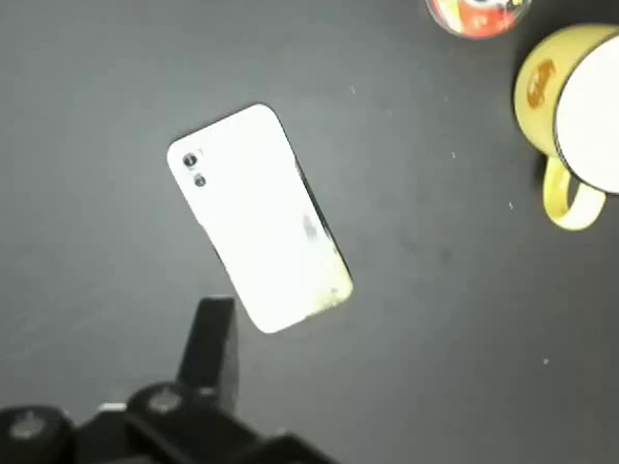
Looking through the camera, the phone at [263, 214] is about 51.5 cm away.
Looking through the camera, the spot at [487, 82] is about 50.4 cm away.
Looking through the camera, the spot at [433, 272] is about 54.5 cm away.
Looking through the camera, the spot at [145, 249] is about 52.0 cm away.
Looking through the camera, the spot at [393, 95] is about 50.1 cm away.
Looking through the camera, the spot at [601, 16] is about 49.6 cm away.
